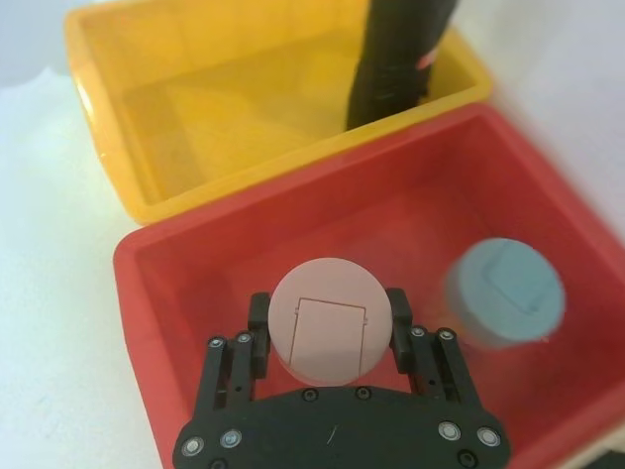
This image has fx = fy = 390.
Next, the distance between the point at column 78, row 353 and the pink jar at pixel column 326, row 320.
17.1 cm

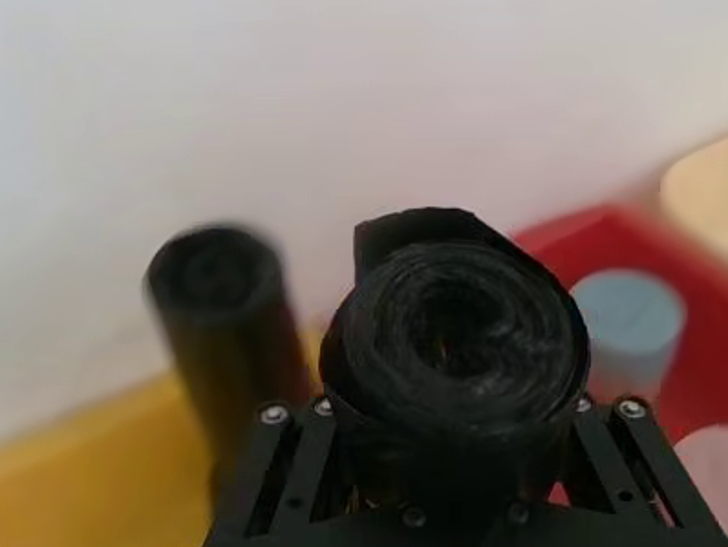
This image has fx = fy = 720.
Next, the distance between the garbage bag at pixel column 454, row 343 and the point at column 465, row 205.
22.7 cm

